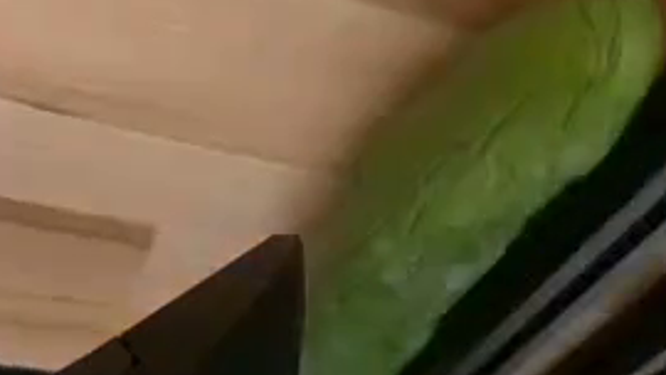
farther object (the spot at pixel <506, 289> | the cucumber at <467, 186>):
the spot at pixel <506, 289>
